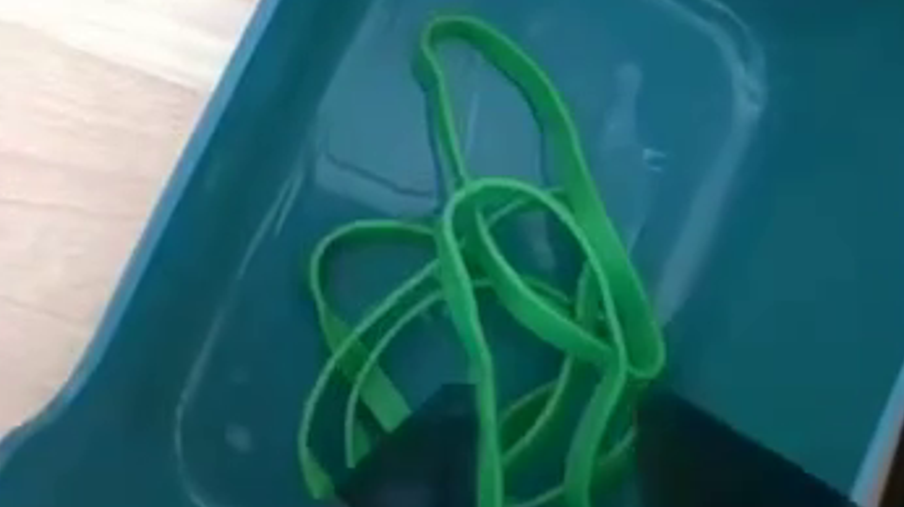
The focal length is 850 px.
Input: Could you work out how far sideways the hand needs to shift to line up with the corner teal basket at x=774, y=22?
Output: Estimate: 44 millimeters to the right.
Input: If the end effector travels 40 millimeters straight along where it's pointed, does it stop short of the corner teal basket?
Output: yes
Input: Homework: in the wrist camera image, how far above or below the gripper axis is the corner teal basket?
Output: 44 millimeters up in the wrist view.
